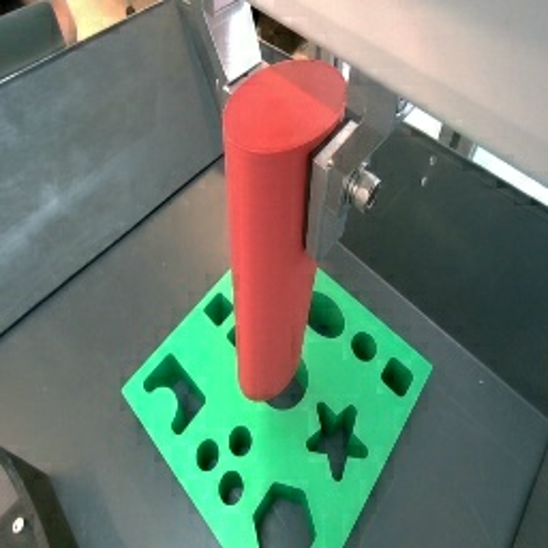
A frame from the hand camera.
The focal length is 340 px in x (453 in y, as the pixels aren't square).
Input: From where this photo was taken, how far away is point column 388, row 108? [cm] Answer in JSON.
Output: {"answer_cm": 9.4}
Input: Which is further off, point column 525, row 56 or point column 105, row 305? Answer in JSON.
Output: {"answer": "point column 105, row 305"}
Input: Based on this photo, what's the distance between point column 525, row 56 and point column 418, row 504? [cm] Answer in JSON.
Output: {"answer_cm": 35.7}
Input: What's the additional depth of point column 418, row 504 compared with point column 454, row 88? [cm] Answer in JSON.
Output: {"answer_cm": 26.5}
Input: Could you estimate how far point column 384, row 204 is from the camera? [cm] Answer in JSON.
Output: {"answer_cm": 42.8}
